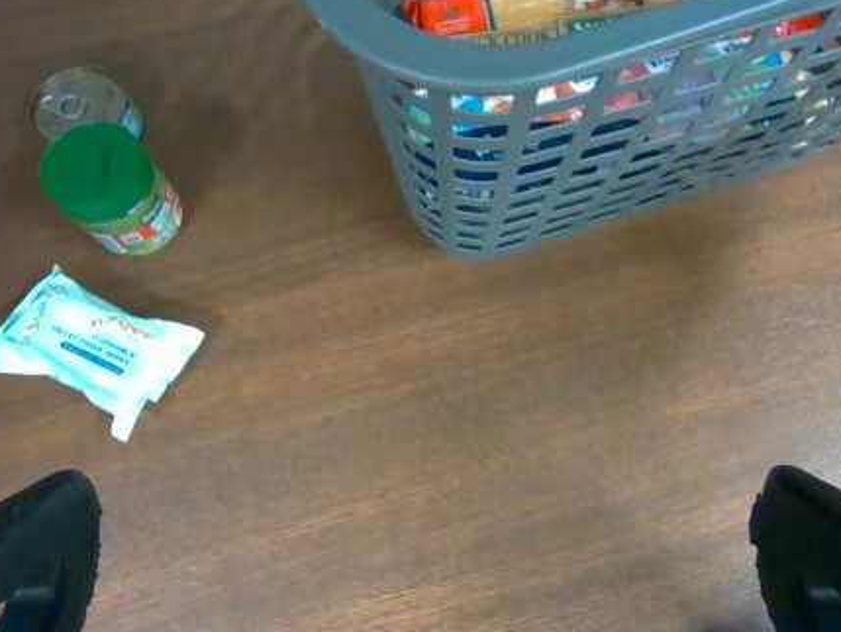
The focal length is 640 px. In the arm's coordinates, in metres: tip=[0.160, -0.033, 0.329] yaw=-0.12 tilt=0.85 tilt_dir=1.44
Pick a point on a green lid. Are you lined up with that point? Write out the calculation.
Green lid: pixel (97, 171)
Where the gripper would land if it went straight down: (437, 535)
Offset right in the image ≈ -0.227 m
Offset up in the image ≈ 0.218 m
Image right, in the arm's axes = (cos(yaw), sin(yaw)) = (cos(-0.12), sin(-0.12)) = (0.993, -0.120)
Image up, in the arm's axes = (-sin(yaw), cos(yaw)) = (0.120, 0.993)
Move = offset right * image right + offset up * image up = -0.227 * (0.993, -0.120) + 0.218 * (0.120, 0.993) = (-0.199, 0.244) m
New position = tip + move = (0.160, -0.033) + (-0.199, 0.244) = (-0.039, 0.211) m
Length of the move = sqrt((-0.199)^2 + 0.244^2) = 0.315 m
Lined up (within 0.02 m)? 0.315 >= 0.02, so no
